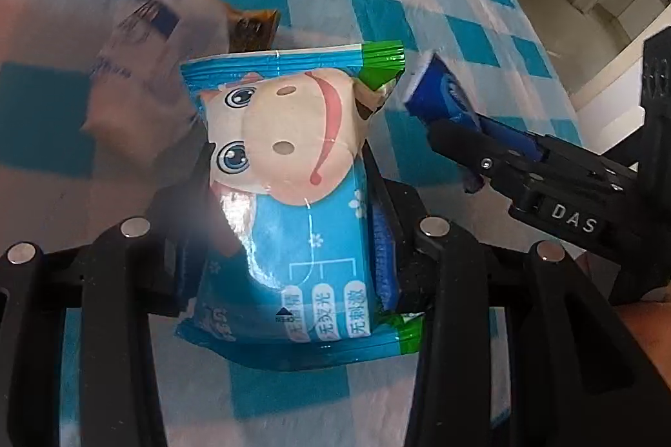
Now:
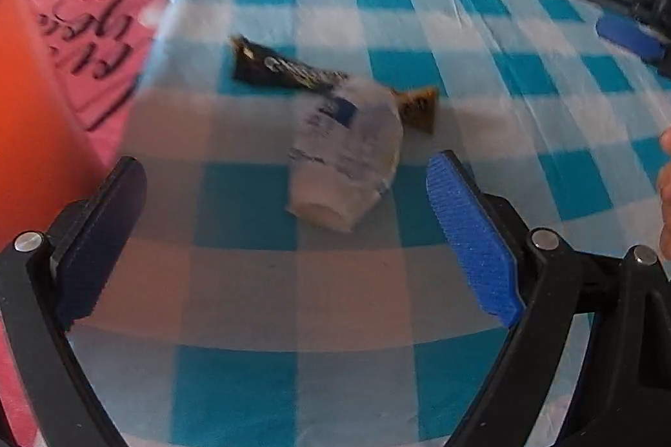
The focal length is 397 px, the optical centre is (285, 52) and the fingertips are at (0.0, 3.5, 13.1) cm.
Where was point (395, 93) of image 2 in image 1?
[229, 10]
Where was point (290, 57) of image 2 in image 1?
out of view
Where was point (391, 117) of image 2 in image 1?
[218, 36]
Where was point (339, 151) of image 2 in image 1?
[151, 67]
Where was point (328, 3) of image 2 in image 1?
out of view
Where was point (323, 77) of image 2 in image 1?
out of view
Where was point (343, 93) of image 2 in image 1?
out of view
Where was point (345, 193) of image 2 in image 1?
[150, 118]
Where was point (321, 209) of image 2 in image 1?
[121, 134]
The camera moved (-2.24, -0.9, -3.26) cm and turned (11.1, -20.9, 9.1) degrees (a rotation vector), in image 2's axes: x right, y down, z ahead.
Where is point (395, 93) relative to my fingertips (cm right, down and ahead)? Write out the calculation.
Match in image 1: (229, 10)
Lens distortion: too large to triangulate
Depth by eye ≈ 25.6 cm
Right of the camera ≈ 7.3 cm
Down from the camera ≈ 2.8 cm
Offset = (right, down, depth) − fingertips = (7.3, 2.8, 25.6) − (0.0, 3.5, 13.1) = (7.3, -0.7, 12.5) cm
Between the fingers? no
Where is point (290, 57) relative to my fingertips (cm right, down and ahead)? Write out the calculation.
Match in image 1: out of view, so can't triangulate
Depth by eye ≈ 27.9 cm
Right of the camera = (x − centre x) × depth ÷ focal length = (290 − 285) × 27.9 ÷ 397 = 0.4 cm
Down from the camera = (y − centre y) × depth ÷ focal length = (57 − 52) × 27.9 ÷ 397 = 0.4 cm
Offset = (right, down, depth) − fingertips = (0.4, 0.4, 27.9) − (0.0, 3.5, 13.1) = (0.4, -3.1, 14.8) cm
Between the fingers? no
